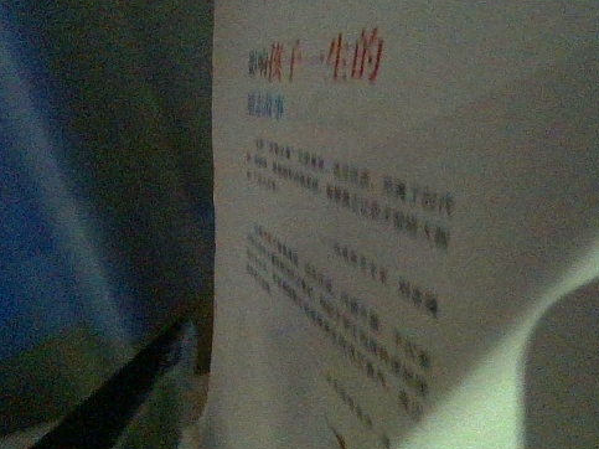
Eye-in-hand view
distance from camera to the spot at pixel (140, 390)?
7.8 cm

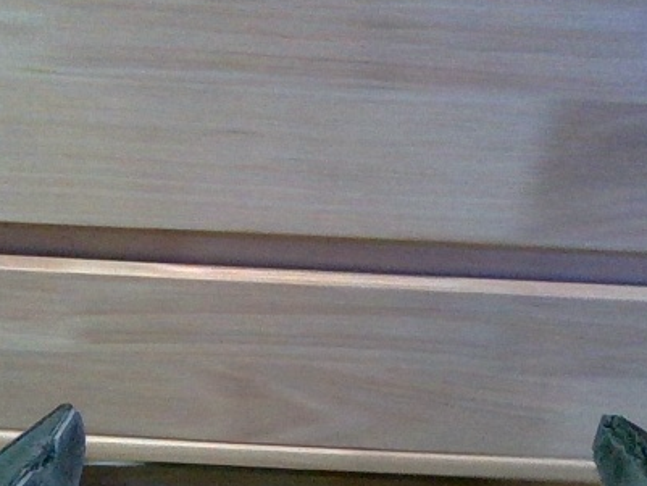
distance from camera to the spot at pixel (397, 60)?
30.8 cm

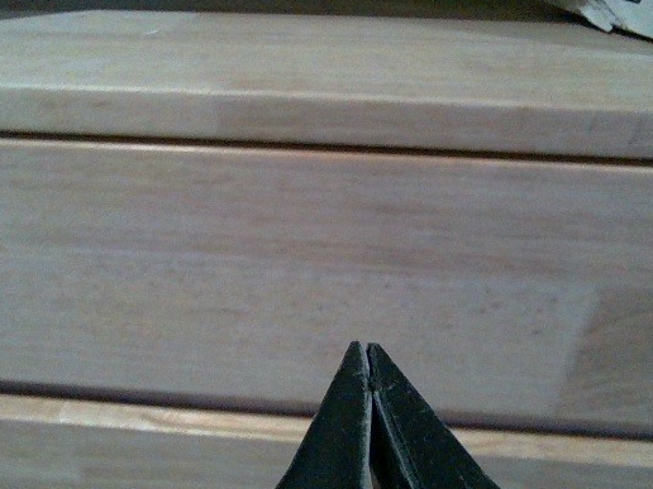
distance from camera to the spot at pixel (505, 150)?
17.5 cm

